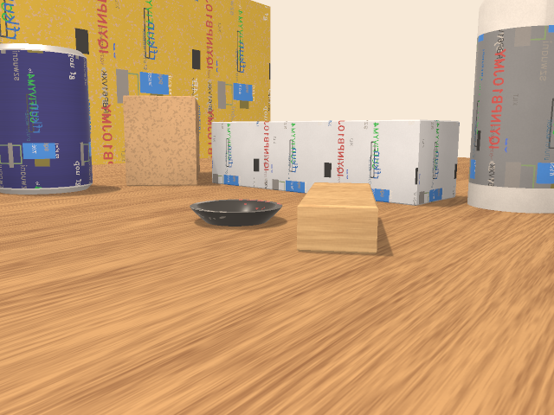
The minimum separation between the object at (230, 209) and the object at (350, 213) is 1.5 cm.
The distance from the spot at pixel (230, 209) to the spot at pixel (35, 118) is 18.4 cm.
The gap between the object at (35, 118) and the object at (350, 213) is 20.7 cm.
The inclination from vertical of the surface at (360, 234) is 0°.
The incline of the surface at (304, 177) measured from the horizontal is 90°.
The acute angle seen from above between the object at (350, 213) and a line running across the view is 82°.
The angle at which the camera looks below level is 9°.
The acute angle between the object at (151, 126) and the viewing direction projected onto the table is 7°.
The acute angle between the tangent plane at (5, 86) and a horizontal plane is 90°.
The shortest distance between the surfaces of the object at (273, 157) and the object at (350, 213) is 5.9 cm.
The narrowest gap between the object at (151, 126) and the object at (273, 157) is 1.4 cm.
